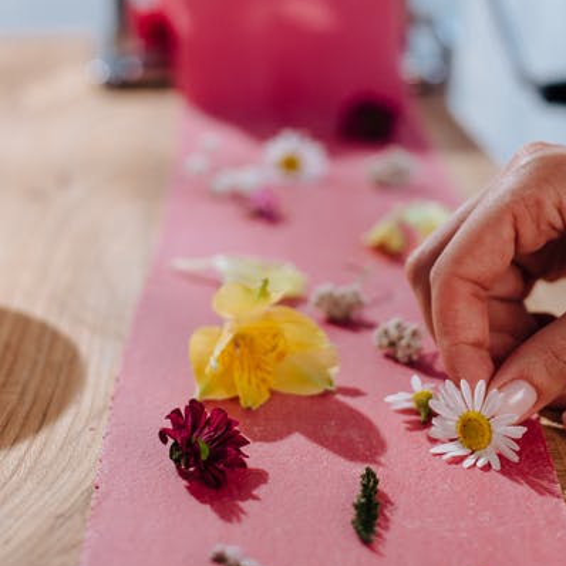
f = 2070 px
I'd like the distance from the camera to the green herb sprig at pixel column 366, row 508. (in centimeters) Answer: approximately 72.0 cm
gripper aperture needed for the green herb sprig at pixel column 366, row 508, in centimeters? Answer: approximately 0.9 cm
